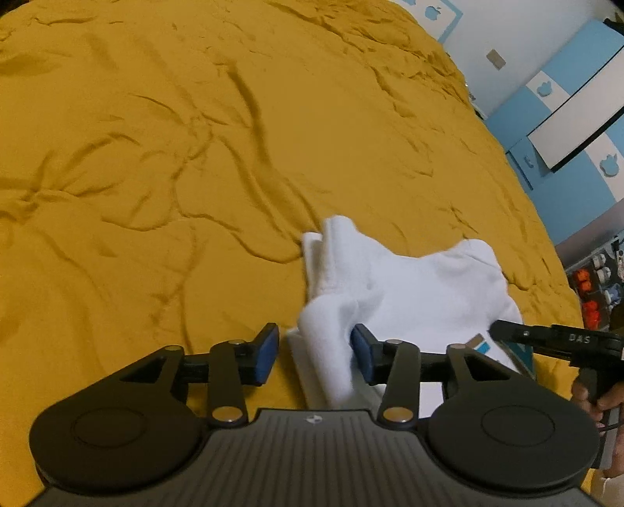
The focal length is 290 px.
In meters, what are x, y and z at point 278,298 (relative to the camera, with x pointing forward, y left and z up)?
(0.174, 0.021, -0.023)

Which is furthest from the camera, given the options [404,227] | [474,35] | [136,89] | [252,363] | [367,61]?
[474,35]

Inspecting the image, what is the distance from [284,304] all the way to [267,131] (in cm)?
17.4

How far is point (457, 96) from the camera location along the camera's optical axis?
3.532ft

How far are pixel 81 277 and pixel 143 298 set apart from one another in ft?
0.133

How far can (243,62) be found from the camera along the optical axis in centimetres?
31.1

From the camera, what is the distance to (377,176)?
0.313 metres

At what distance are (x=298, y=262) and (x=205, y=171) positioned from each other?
0.320 feet

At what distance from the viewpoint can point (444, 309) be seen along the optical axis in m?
0.210

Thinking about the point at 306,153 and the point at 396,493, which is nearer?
the point at 396,493

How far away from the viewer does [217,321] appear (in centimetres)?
14.5

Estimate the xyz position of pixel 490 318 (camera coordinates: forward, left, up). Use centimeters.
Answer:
(24.1, -17.4, -5.7)

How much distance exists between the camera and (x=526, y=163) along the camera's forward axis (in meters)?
1.475

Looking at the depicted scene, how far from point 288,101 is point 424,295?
0.858ft

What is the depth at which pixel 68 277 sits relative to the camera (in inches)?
4.60

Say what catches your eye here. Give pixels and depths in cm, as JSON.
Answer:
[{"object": "yellow bedspread", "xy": [156, 155], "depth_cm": 17.8}]

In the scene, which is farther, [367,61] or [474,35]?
[474,35]

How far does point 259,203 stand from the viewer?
0.686 feet
